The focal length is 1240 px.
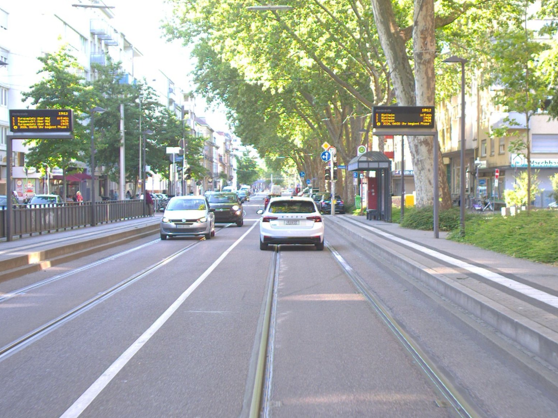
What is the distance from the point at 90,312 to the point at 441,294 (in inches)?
184

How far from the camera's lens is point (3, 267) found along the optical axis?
69.9 feet

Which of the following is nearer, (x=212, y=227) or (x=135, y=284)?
(x=135, y=284)

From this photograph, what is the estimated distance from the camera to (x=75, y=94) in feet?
230

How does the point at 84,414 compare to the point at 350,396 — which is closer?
the point at 84,414

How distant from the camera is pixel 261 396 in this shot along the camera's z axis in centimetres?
946

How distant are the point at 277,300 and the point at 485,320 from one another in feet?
15.9

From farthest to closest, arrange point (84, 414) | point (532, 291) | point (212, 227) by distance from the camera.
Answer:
1. point (212, 227)
2. point (532, 291)
3. point (84, 414)

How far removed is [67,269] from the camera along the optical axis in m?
24.7

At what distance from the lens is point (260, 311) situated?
16085 millimetres

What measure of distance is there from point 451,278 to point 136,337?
5737mm

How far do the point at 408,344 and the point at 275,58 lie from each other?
58342 millimetres

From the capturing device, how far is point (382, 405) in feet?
29.6

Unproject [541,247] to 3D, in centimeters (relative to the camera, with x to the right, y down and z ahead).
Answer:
(479, 70, 2253)

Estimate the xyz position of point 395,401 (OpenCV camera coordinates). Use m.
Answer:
(0.86, 1.41, 9.09)

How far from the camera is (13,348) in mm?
12430

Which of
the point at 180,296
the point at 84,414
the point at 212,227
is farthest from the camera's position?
the point at 212,227

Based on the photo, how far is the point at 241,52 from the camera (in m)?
71.1

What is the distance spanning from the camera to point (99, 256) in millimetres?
29239

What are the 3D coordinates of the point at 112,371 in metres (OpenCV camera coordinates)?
(-1.42, 1.38, 10.58)

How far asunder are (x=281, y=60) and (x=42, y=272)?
41.7 metres

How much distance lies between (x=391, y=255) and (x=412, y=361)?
15369 mm

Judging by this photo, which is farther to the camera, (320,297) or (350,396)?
(320,297)
